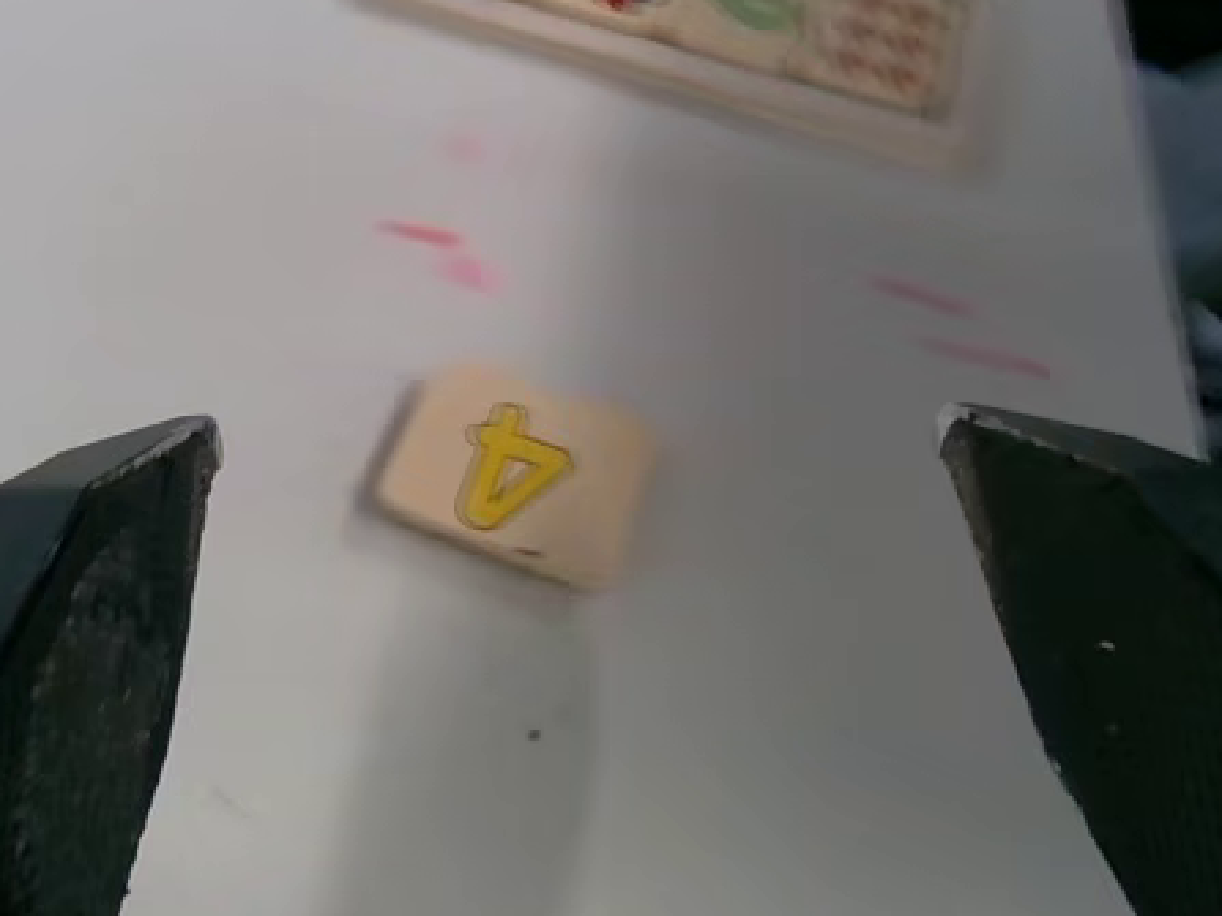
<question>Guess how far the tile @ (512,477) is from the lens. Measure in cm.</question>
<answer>Approximately 15.9 cm.</answer>
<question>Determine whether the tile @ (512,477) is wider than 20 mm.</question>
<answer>Yes.</answer>
